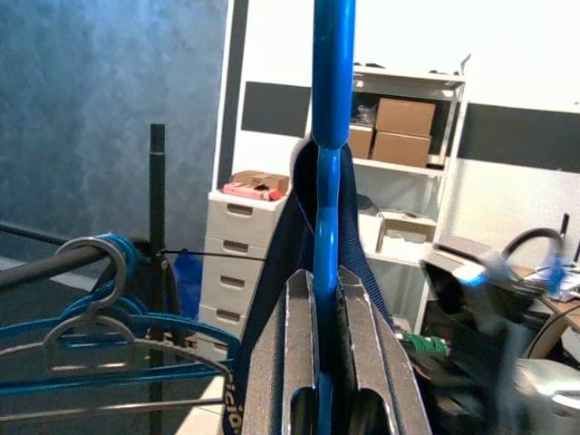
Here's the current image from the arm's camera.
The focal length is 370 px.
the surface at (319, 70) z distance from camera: 81 millimetres
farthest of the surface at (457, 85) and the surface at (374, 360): the surface at (457, 85)
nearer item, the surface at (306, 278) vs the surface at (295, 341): the surface at (295, 341)
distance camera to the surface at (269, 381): 63 millimetres
